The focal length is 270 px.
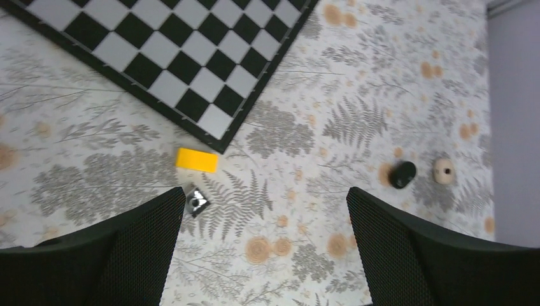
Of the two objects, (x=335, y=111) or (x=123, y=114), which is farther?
(x=335, y=111)

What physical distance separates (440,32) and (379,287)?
28.21 inches

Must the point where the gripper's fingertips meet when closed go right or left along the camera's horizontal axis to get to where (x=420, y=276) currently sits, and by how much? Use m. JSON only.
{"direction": "right", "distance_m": 0.046}

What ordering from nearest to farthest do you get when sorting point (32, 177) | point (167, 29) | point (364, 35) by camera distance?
1. point (32, 177)
2. point (167, 29)
3. point (364, 35)

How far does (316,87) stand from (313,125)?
6.6 cm

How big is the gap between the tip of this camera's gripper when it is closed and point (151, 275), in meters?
0.068

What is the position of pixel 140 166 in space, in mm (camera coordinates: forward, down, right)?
(347, 13, -167)

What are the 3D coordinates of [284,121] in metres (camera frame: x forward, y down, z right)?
(0.440, -0.055, 0.021)

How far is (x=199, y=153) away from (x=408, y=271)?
0.997ft

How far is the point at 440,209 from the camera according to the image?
59.1 cm

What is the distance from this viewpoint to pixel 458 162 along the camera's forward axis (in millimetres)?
629

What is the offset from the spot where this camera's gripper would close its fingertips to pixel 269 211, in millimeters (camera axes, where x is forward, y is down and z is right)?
(269, 66, -1)

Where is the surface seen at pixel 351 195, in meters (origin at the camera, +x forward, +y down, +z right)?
(0.144, 0.021, 0.042)

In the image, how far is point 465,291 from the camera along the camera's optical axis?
0.062 meters

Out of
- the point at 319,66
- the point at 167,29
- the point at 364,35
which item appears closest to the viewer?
the point at 167,29

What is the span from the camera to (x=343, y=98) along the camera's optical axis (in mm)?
494

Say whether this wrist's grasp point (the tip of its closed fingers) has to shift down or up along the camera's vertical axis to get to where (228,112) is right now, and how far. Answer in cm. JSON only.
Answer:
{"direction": "up", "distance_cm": 7.9}

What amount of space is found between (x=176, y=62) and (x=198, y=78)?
3.5 centimetres

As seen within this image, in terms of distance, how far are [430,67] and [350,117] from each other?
0.879 ft

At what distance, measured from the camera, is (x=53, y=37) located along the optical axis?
29.9cm

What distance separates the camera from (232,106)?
38.3cm

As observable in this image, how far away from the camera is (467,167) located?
642mm

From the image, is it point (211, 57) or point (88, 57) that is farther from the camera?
point (211, 57)

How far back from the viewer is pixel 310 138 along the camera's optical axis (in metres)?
0.459

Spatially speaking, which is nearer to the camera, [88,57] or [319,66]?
[88,57]

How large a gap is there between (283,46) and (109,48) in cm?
23.9

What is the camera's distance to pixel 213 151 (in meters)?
0.387
